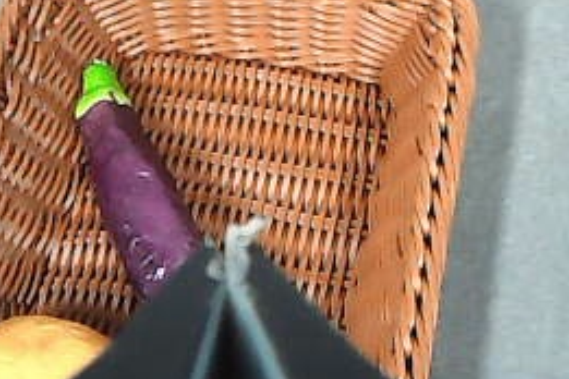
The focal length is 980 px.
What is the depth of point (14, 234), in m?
0.398
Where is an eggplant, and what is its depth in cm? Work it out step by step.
Position in the image: (131, 186)
Endpoints: (97, 189), (157, 160)
Size in the image = √((157 − 97)² + (189 − 160)²) = 67 px
Real size ≈ 2.7 cm
Depth = focal length × real size / size in the image = 980 × 2.7 / 67 = 39.5 cm
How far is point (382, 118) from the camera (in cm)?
42.3
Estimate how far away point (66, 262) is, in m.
0.407
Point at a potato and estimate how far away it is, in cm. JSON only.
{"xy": [16, 373], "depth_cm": 33.2}
